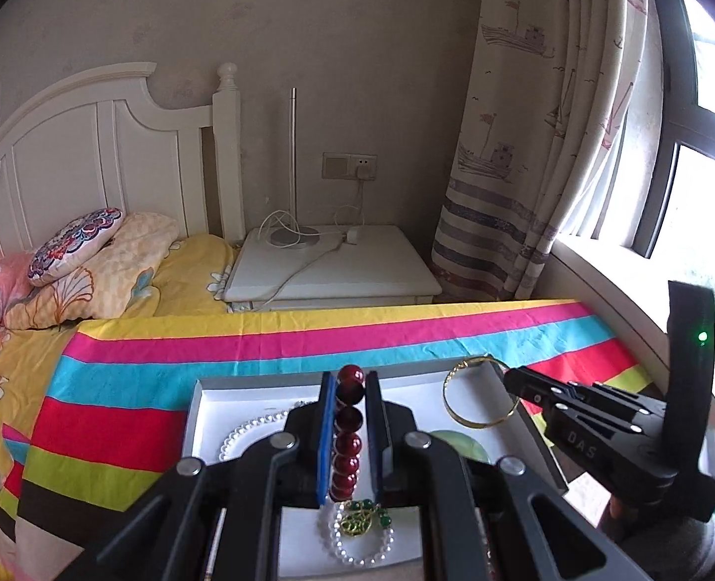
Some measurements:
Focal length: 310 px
From where the picture was taken, the surface at (373, 375) is about 11.6 centimetres away.
The camera sees the surface at (227, 161) at a depth of 81.7 centimetres.
Relative to the camera, the surface at (471, 259) sits at a depth of 77.5 centimetres.
The distance from the surface at (471, 259) to the surface at (594, 398) is 64.9 centimetres.
The surface at (99, 228) has a depth from the camera of 61.9 centimetres.
From where the picture was taken, the surface at (594, 398) is about 16.0 centimetres away.
Between the surface at (99, 228) and the surface at (117, 266), the distance is 15.7 centimetres.
The z-distance from the camera to the surface at (117, 266) is 60.6 centimetres.
